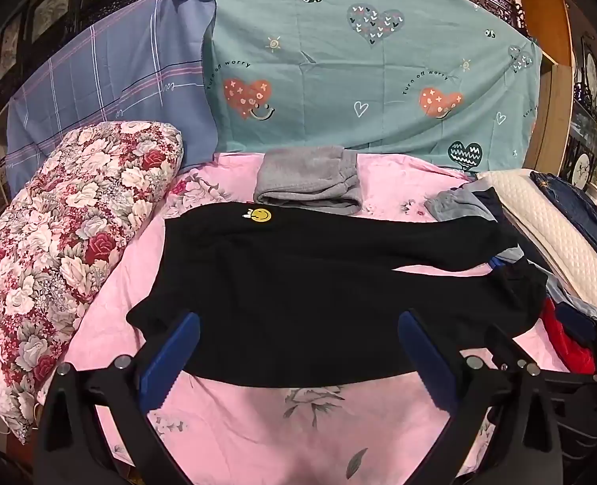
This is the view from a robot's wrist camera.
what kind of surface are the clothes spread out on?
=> a pink floral bed sheet
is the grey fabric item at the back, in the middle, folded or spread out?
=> folded
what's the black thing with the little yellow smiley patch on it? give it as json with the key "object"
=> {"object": "pants"}
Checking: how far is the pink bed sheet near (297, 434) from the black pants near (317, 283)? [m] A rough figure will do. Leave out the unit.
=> 0.22
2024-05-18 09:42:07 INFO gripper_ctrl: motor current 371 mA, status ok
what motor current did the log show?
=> 371 mA
